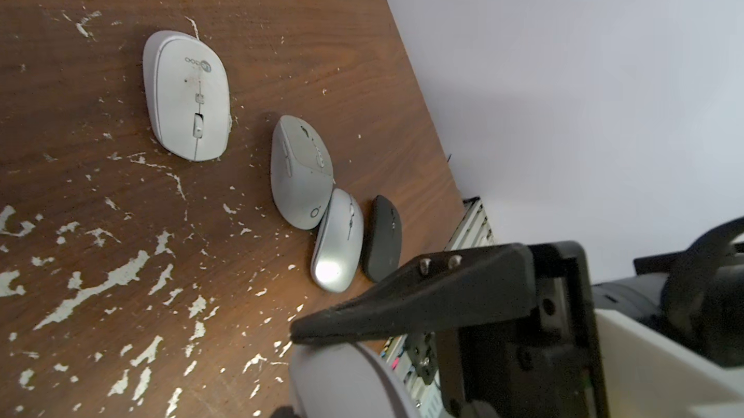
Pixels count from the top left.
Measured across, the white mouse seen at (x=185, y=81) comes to 5.9 centimetres.
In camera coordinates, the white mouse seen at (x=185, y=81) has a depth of 26.0 centimetres.
